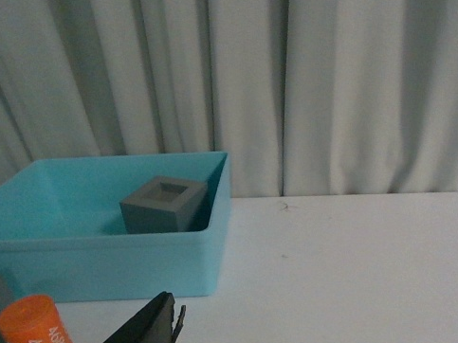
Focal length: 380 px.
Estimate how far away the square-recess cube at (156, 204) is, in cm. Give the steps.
Actual size ≈ 11.2 cm
Endpoints: (120, 206), (204, 203)
Apparent size = √((204 - 120)² + (206 - 203)²) = 84 px
Depth = focal length · actual size / apparent size = 380 · 11.2 / 84 = 50.7 cm
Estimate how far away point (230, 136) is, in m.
0.62
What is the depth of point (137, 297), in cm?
46.8
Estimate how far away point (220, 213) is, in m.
0.50
